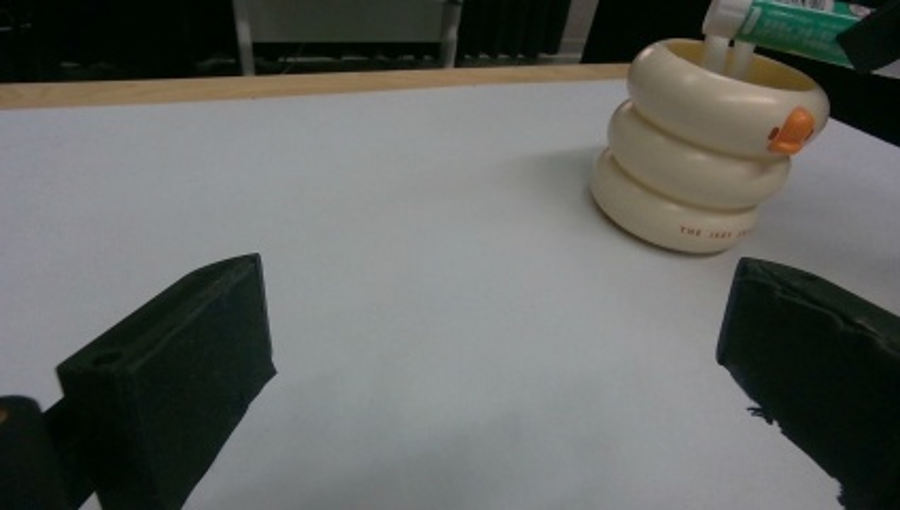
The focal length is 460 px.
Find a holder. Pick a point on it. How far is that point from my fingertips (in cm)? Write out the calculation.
Where the fingertips would meet: at (489, 286), depth: about 11.4 cm
Holder: at (703, 149), depth: about 23.6 cm
Ahead = object depth - fingertip depth = 23.6 - 11.4 = 12.2 cm
Right of the fingertips: about 12.1 cm
Down from the fingertips: about -6.2 cm
Straight-line distance = sqrt(ahead^2 + right^2 + down^2) = sqrt(12.2^2 + 12.1^2 + (-6.2)^2) = 18.3 cm
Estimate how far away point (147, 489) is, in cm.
5.7
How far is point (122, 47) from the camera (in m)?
1.480
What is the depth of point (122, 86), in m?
0.382
